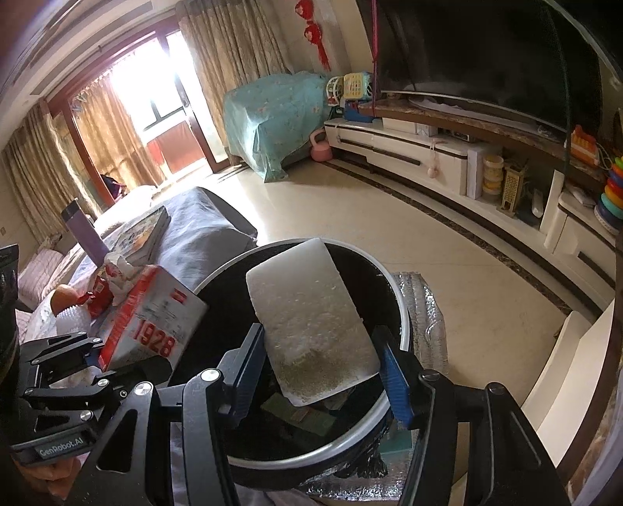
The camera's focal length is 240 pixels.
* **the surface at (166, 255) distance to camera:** 32cm
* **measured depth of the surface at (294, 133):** 148cm
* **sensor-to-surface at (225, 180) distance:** 202cm
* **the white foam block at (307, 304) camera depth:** 11cm
